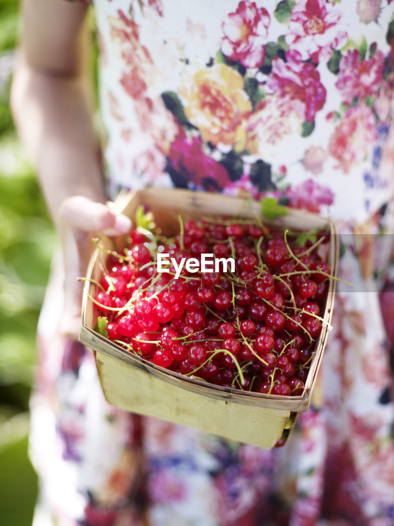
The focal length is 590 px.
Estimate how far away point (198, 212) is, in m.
0.423
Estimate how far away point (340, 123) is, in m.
0.387
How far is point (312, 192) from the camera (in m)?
0.414
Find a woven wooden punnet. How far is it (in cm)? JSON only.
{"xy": [184, 391], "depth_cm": 33.3}
